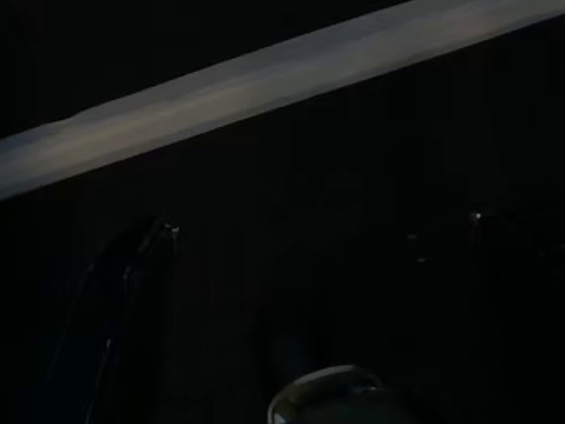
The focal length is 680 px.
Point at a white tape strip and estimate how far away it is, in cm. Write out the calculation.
Position in the image: (305, 65)
Edges: (313, 32), (332, 90)
Span in the image = √((332 − 313)² + (90 − 32)²) = 61 px
Actual span ≈ 6.1 cm
Depth = focal length × actual span / span in the image = 680 × 6.1 / 61 = 68.0 cm
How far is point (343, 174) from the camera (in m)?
0.65
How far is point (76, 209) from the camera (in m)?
0.64
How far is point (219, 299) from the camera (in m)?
0.62
